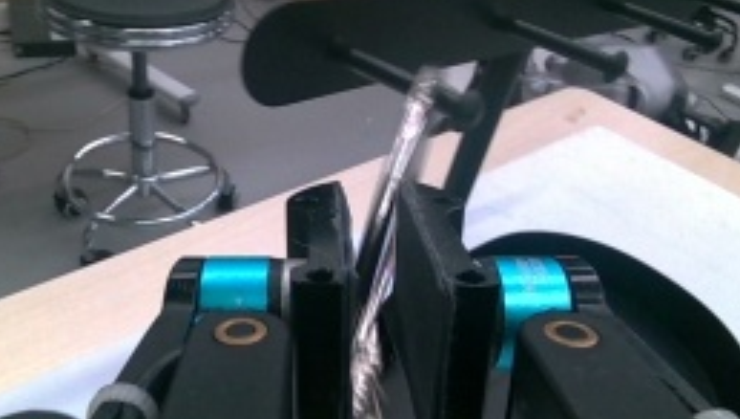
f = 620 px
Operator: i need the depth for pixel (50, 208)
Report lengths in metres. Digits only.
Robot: 1.27
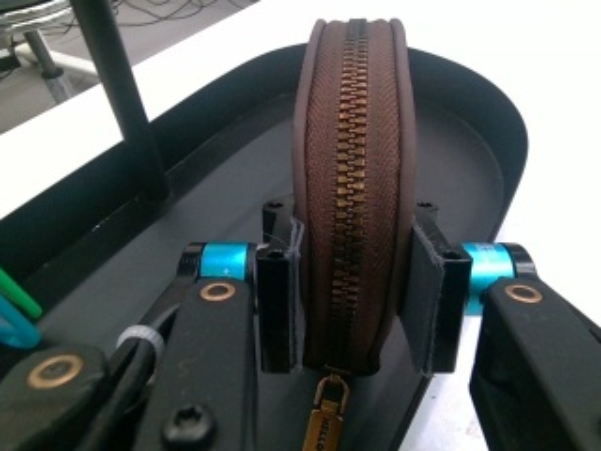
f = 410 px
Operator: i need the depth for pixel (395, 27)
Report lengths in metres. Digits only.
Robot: 0.10
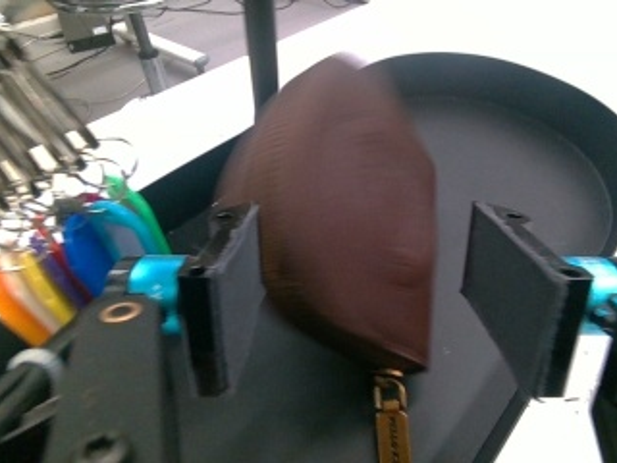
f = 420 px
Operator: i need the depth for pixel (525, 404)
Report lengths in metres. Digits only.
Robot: 0.12
